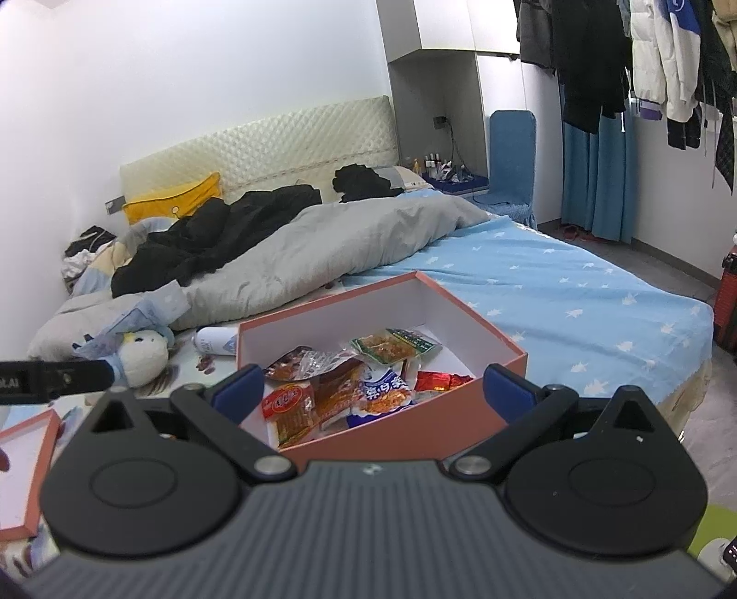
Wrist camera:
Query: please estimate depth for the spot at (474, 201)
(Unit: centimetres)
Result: It's 184.8cm away.
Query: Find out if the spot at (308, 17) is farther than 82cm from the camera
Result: yes
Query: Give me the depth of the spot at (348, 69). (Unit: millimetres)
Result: That's 1896mm.
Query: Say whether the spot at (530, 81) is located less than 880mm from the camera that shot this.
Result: no
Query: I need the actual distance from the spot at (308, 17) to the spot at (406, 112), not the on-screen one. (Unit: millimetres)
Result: Just about 947mm.
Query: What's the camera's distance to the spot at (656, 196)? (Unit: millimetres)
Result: The camera is 1594mm from the spot at (656, 196).
